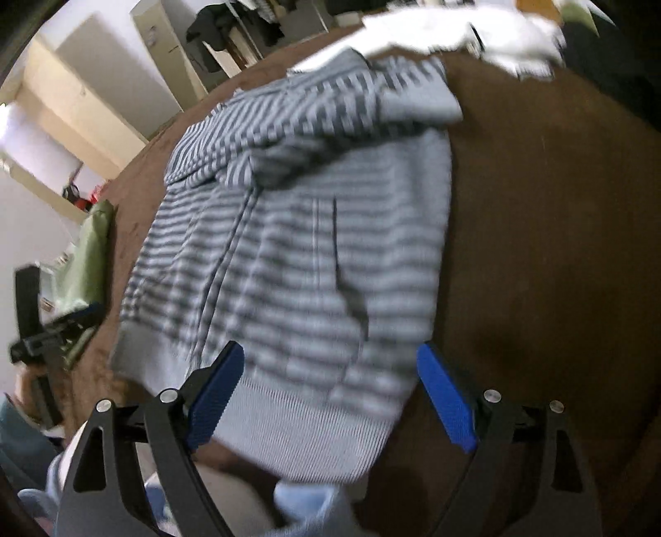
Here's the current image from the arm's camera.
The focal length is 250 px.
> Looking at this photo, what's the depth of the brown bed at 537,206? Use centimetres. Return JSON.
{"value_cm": 16.1}
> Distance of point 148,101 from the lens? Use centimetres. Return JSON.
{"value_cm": 144.8}
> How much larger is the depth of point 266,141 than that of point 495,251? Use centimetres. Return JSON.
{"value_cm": 6.5}
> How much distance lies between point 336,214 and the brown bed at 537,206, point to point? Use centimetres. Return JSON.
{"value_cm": 18.5}
